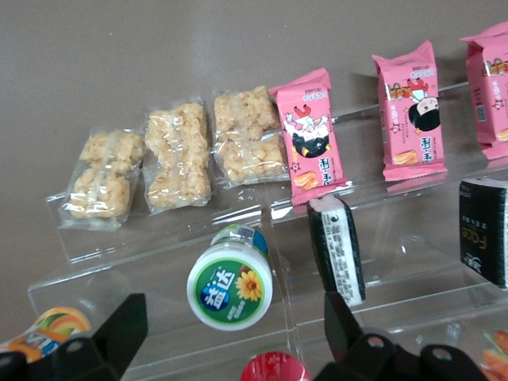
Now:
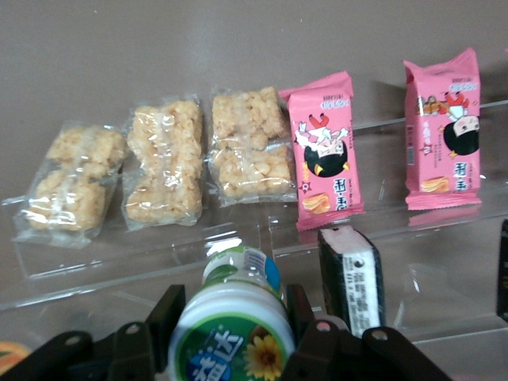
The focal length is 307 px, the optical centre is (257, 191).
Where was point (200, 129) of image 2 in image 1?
[205, 126]
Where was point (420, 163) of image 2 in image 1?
[391, 140]
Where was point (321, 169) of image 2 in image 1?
[307, 151]
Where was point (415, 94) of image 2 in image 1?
[383, 83]
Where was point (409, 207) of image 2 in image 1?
[386, 179]
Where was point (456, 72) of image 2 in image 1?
[417, 61]
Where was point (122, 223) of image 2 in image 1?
[145, 210]
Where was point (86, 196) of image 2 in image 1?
[115, 188]
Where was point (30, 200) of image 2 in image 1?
[70, 194]
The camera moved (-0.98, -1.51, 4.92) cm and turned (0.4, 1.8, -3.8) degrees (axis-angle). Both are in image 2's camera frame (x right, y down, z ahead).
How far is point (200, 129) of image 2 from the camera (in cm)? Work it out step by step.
In image 1: (205, 126)
Lens distortion: small
With the camera's turn undone = (205, 126) rotated by (-0.4, -1.8, 3.8) degrees = (199, 124)
Disparity in y = 124 - 129 = -5 px, too small to triangulate
Estimated depth ~ 28.4 cm
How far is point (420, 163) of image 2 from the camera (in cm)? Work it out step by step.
In image 1: (391, 140)
Lens distortion: small
With the camera's turn undone = (391, 140) rotated by (-0.4, -1.8, 3.8) degrees = (382, 151)
Disparity in x = 382 - 420 = -38 px
Pixels from centre = 382 - 257 = 125 px
Depth = (focal length * move right - pixels from centre * move ahead) / disparity = (307 * (-0.98) - 125 * 4.92) / (-38) = (-300.86 - 615) / (-38) = -915.86 / (-38) = 24.1 cm
